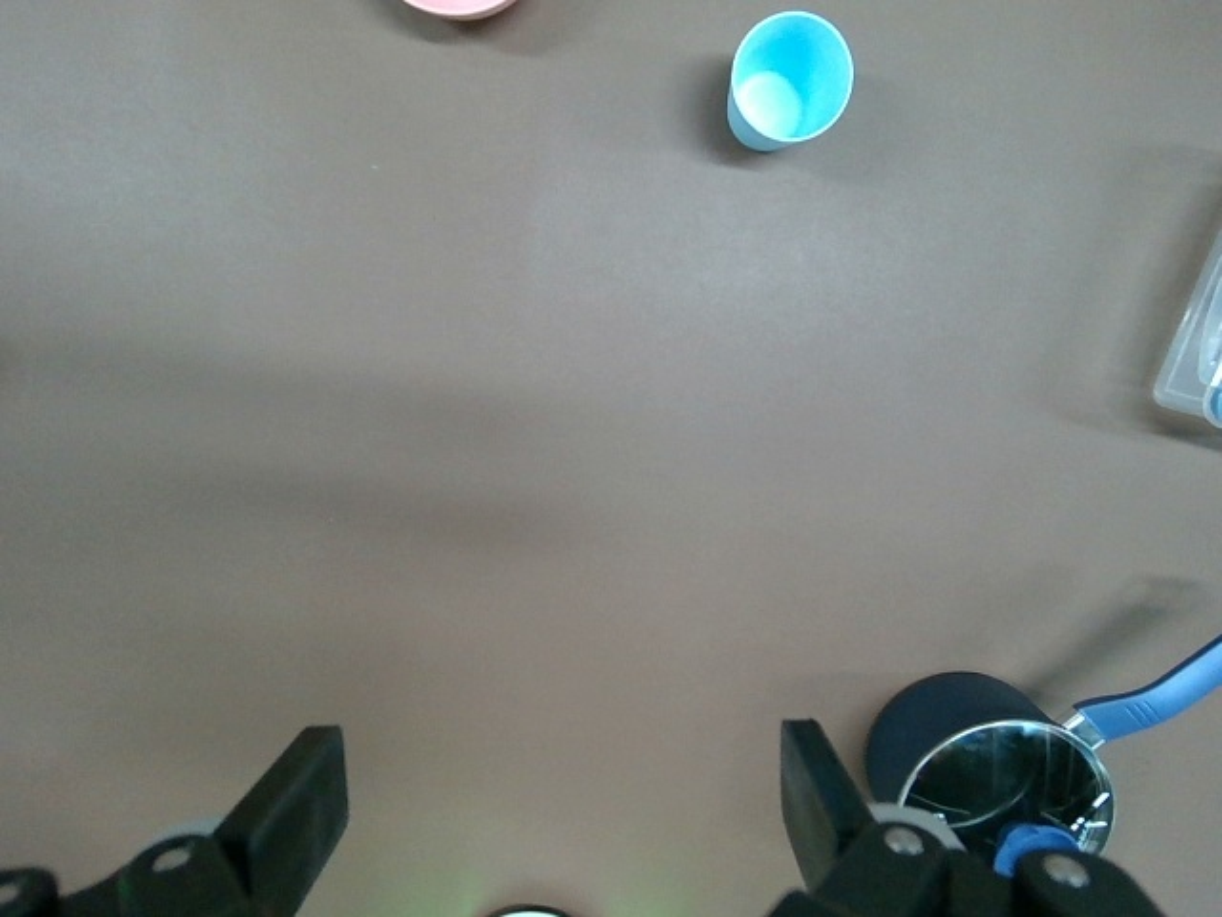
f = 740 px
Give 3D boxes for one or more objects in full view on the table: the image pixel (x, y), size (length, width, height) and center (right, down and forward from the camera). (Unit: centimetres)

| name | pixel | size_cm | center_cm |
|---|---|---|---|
| blue plastic cup | [791, 81] | [8.2, 7.3, 7.3] | [11.7, -24.8, 50.1] |

